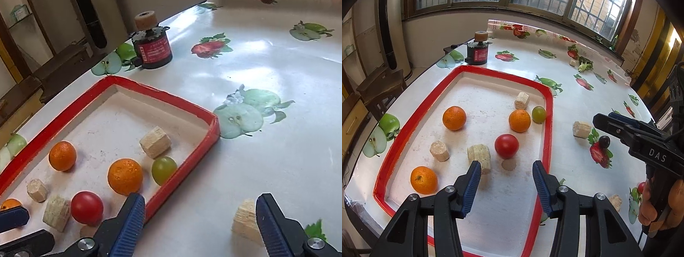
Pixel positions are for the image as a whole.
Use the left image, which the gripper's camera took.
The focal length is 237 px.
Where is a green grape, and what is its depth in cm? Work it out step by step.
Pixel: (163, 169)
Opposite edges: (153, 160), (170, 177)
Span in the image = √((170 - 153)² + (177 - 160)²) = 24 px
Actual span ≈ 2.3 cm
Depth = focal length × actual span / span in the image = 237 × 2.3 / 24 = 22.7 cm
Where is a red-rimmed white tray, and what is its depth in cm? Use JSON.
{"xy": [106, 128], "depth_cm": 29.0}
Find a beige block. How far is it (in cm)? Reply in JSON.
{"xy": [246, 220], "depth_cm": 16.3}
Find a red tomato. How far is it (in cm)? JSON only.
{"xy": [86, 207], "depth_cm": 19.0}
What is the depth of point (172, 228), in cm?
19.2
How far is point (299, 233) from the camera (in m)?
0.083
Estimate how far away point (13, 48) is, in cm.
135.7
